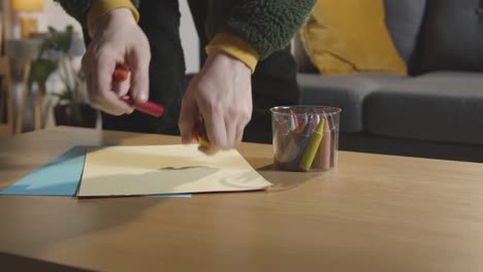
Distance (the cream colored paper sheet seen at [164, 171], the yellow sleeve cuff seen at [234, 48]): 0.20m
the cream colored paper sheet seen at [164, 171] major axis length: 0.27m
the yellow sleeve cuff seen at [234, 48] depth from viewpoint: 1.35m
